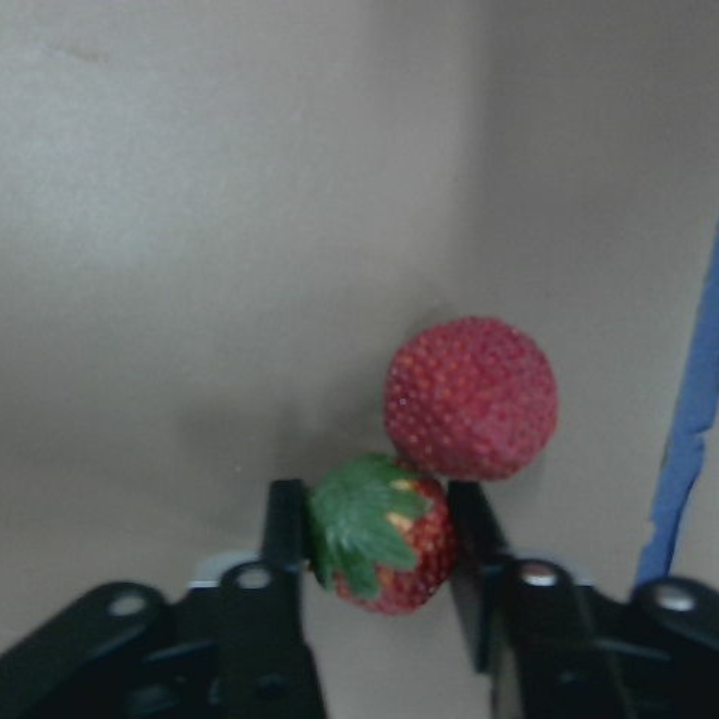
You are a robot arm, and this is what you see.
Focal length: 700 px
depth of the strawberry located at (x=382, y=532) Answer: 5.1 in from the camera.
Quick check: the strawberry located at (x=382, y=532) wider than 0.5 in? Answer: yes
